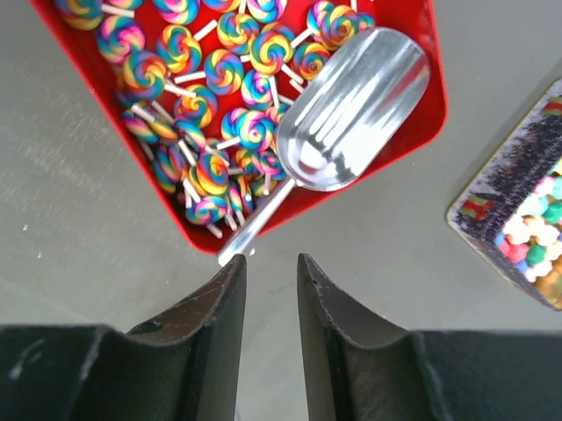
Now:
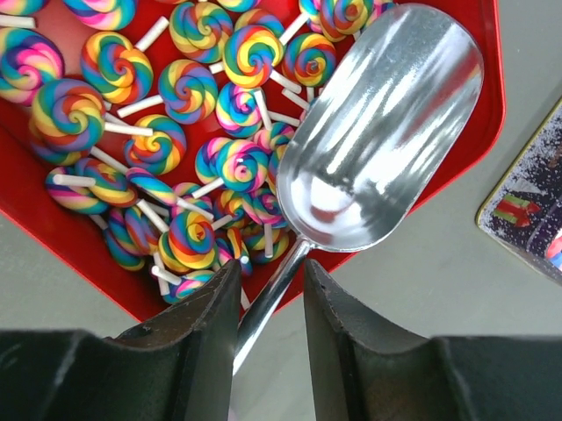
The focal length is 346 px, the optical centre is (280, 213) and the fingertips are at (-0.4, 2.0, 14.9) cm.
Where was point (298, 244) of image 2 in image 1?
[287, 180]
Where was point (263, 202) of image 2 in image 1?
[267, 160]
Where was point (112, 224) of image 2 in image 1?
[159, 154]
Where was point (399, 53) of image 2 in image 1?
[369, 57]
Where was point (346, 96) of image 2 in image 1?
[331, 85]
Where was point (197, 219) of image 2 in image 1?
[217, 161]
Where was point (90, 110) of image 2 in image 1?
[158, 73]
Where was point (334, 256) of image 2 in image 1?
[313, 195]
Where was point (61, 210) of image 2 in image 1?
[128, 135]
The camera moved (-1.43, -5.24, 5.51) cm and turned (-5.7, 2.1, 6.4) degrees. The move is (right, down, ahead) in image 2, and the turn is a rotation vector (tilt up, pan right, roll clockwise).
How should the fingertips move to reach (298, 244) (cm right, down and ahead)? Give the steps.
In image 1: (287, 180)
Lens distortion: small
Without the rotation = (287, 180) rotated by (5.7, -2.1, -6.4) degrees = (269, 145)
Shift in y = 145 − 244 = -99 px
Pixels from centre = 145 − 213 = -68 px
Depth = (focal length × move down − pixels from centre × move ahead) ÷ shift = (346 × (-5.24) − (-68) × 5.51) ÷ (-99) = (-1813.04 − (-374.68)) ÷ (-99) = -1438.36 ÷ (-99) = 14.5 cm
Right of the camera = (x − centre x) × depth ÷ focal length = (298 − 280) × 14.5 ÷ 346 = 0.8 cm
Down from the camera = (y − centre y) × depth ÷ focal length = (244 − 213) × 14.5 ÷ 346 = 1.3 cm
From the fingertips = (right, down, depth) − fingertips = (0.8, 1.3, 14.5) − (-0.4, 2.0, 14.9) = (1.2, -0.7, -0.4) cm
Between the fingers? yes
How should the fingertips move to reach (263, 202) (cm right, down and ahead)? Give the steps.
In image 1: (267, 160)
Lens distortion: small
Without the rotation = (267, 160) rotated by (5.7, -2.1, -6.4) degrees = (246, 127)
Shift in y = 127 − 202 = -75 px
Pixels from centre = 127 − 213 = -86 px
Depth = (focal length × move down − pixels from centre × move ahead) ÷ shift = (346 × (-5.24) − (-86) × 5.51) ÷ (-75) = (-1813.04 − (-473.86)) ÷ (-75) = -1339.18 ÷ (-75) = 17.9 cm
Right of the camera = (x − centre x) × depth ÷ focal length = (263 − 280) × 17.9 ÷ 346 = -0.9 cm
Down from the camera = (y − centre y) × depth ÷ focal length = (202 − 213) × 17.9 ÷ 346 = -0.6 cm
From the fingertips = (right, down, depth) − fingertips = (-0.9, -0.6, 17.9) − (-0.4, 2.0, 14.9) = (-0.5, -2.6, 3.0) cm
Between the fingers? no
